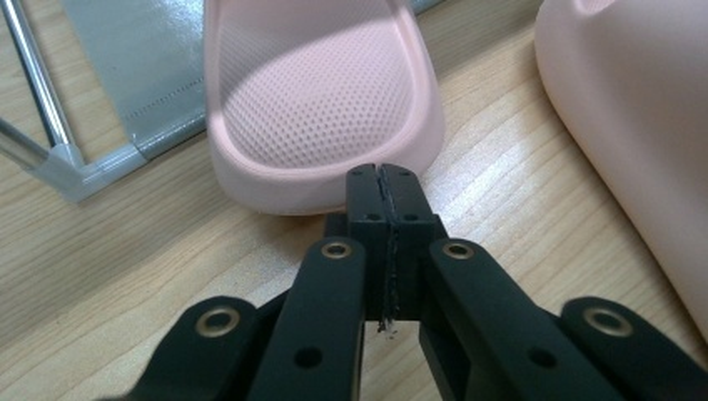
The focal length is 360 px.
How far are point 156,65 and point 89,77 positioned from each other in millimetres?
36

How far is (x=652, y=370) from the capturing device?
0.050 metres

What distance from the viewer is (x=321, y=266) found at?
0.070 meters

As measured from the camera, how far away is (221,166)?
11.8 cm

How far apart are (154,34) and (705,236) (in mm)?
260

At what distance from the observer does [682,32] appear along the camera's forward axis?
11.2 centimetres

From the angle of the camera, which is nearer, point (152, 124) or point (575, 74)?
point (575, 74)

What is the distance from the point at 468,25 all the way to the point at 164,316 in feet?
0.656

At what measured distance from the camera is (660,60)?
116 millimetres

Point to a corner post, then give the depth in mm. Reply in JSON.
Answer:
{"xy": [40, 82], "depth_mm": 183}

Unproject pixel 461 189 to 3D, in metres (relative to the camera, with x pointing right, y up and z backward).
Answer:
(0.045, 0.005, -0.151)

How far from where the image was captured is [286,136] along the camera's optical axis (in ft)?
0.369

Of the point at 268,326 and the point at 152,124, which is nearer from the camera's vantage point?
the point at 268,326

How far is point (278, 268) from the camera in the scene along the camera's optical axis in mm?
140

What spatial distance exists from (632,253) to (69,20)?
1.009 feet

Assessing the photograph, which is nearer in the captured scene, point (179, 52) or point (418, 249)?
point (418, 249)

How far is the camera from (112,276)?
0.142m

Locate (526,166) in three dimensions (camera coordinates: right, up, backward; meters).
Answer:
(0.074, 0.015, -0.154)
